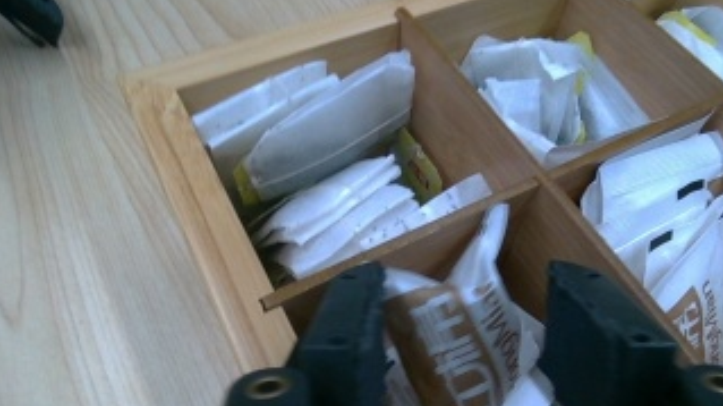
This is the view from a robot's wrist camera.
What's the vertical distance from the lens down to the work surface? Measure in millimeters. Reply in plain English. The camera is 169 mm above the work surface.
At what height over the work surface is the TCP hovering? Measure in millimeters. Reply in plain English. The tool tip's height over the work surface is 68 mm.
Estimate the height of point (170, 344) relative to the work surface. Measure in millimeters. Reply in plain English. Relative to the work surface, the height of point (170, 344) is 0 mm.
